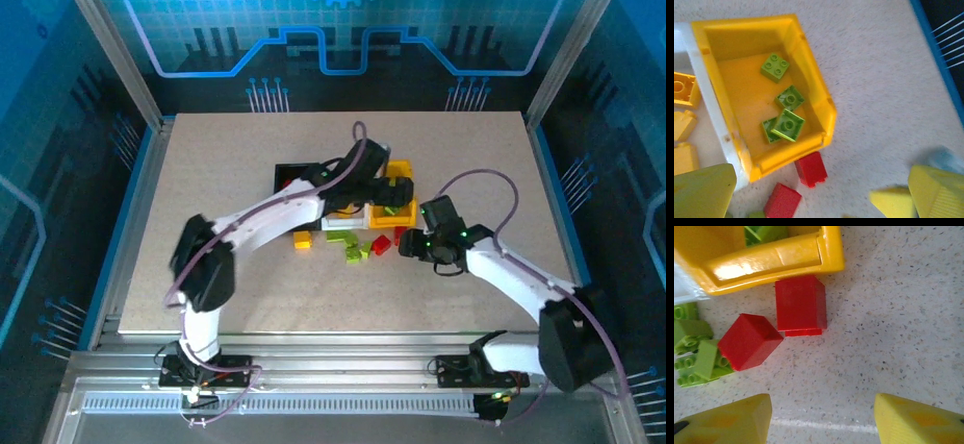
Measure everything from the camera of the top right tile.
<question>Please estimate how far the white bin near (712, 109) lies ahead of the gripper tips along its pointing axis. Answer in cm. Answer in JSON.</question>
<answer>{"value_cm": 7.9}</answer>
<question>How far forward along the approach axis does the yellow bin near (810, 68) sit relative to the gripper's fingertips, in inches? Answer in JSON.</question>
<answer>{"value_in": 6.1}</answer>
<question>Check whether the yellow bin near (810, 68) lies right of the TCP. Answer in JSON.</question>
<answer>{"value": false}</answer>
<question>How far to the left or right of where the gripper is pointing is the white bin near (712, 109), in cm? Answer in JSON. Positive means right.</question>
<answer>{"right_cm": -10.4}</answer>
